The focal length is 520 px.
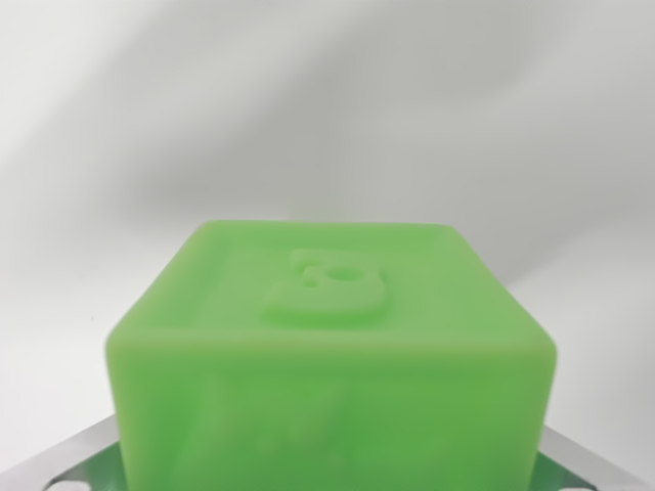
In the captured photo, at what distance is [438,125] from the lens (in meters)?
0.139

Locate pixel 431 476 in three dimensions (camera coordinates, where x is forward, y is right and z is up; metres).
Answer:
(0.078, 0.014, -0.034)

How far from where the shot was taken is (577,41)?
0.131m

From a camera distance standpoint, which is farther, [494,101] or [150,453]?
[494,101]

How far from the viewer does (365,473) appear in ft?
0.252

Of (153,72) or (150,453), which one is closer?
(150,453)

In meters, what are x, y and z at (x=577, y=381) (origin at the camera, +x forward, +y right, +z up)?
(0.162, 0.075, -0.042)

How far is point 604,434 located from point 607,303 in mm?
46

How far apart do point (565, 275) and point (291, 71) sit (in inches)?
3.80

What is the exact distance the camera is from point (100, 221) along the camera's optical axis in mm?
148

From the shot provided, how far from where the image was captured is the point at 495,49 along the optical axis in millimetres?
132

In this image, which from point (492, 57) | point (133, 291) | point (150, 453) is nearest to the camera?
point (150, 453)

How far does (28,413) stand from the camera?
16.9 cm

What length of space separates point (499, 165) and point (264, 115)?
6.5 cm

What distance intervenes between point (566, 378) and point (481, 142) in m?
0.080

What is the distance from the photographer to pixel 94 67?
0.444 ft

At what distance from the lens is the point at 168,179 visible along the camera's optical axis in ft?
0.473

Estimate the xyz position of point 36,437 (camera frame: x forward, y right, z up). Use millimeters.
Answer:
(171, -98, -63)

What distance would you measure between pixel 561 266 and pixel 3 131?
15.9 cm

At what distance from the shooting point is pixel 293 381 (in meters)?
0.071

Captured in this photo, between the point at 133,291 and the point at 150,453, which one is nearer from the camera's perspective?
the point at 150,453

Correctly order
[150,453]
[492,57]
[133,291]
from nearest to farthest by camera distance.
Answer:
[150,453] < [492,57] < [133,291]

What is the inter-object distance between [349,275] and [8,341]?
0.126m
